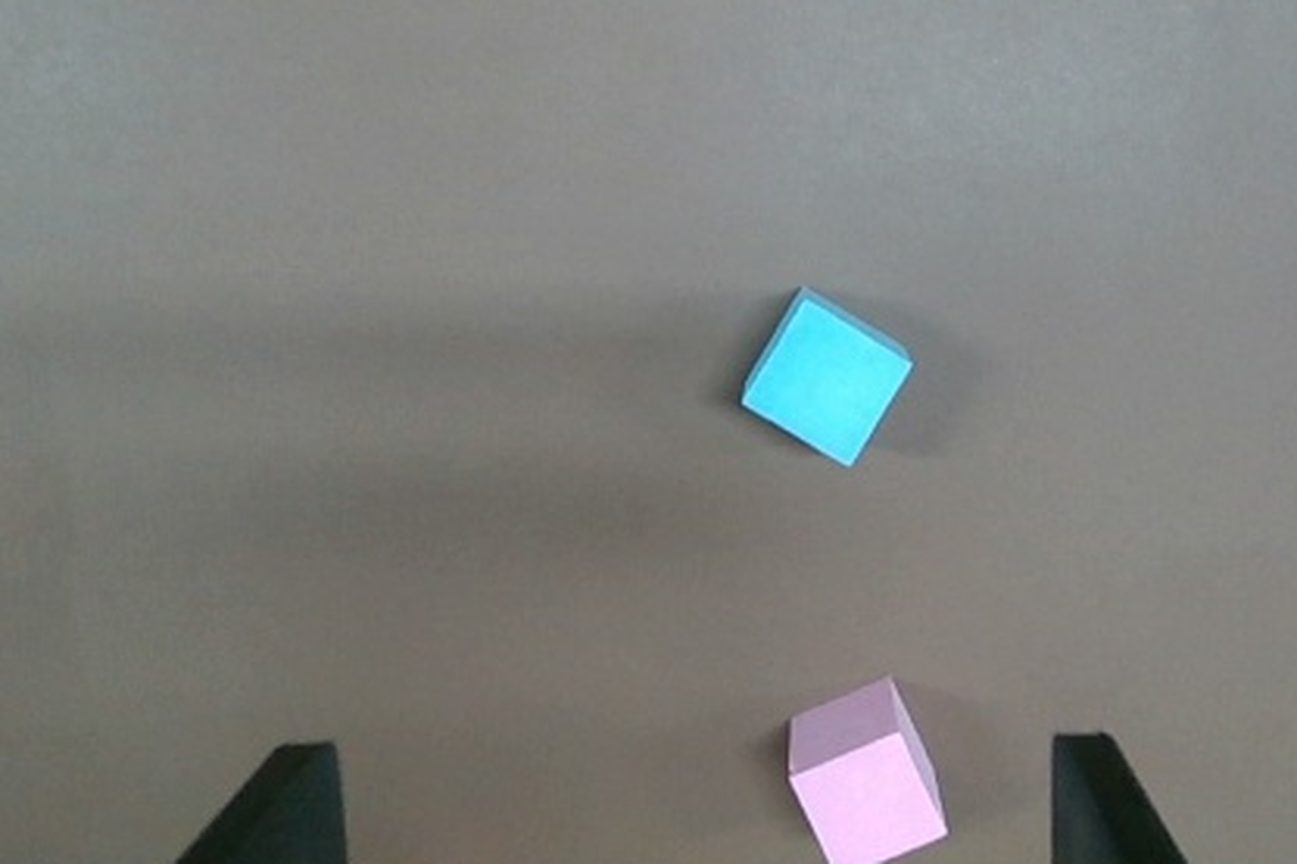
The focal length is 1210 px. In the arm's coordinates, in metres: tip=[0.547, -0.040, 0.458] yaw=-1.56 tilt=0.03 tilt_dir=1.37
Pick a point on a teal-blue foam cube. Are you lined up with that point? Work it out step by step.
Teal-blue foam cube: at (824, 378)
Where the gripper would land: (776, 346)
Error right in the image ≈ 0.023 m
Error up in the image ≈ -0.015 m
Image right, in the arm's axes = (cos(yaw), sin(yaw)) = (cos(-1.56), sin(-1.56)) = (0.011, -1.000)
Image up, in the arm's axes = (-sin(yaw), cos(yaw)) = (1.000, 0.011)
Move = error right · image right + error up · image up = 0.023 · (0.011, -1.000) + (-0.015) · (1.000, 0.011) = (-0.015, -0.023) m
Target = tip + move = (0.547, -0.040) + (-0.015, -0.023) = (0.532, -0.063) m
Length of the move = √((-0.015)² + (-0.023)²) = 0.027 m
Lined up (within 0.02 m)? 0.027 ≥ 0.02, so no
